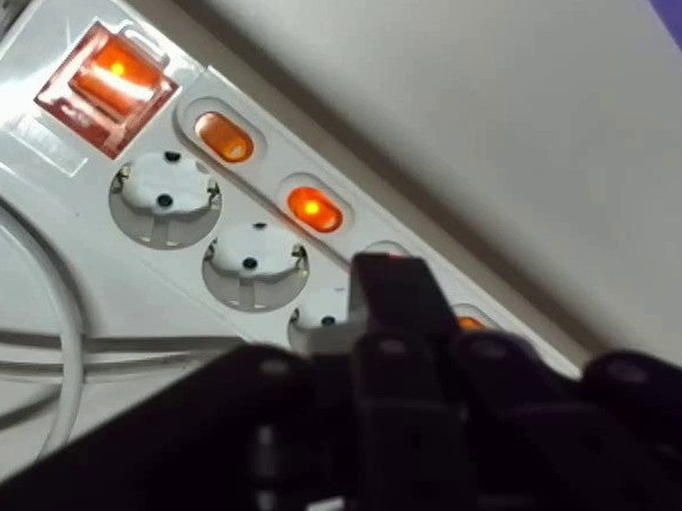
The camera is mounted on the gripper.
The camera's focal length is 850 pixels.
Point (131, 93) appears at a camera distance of 26.7cm.
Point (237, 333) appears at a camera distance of 33.8cm.
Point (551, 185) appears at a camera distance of 34.8cm.
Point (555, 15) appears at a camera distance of 31.0cm.
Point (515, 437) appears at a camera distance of 10.8cm.
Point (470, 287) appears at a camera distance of 32.6cm.
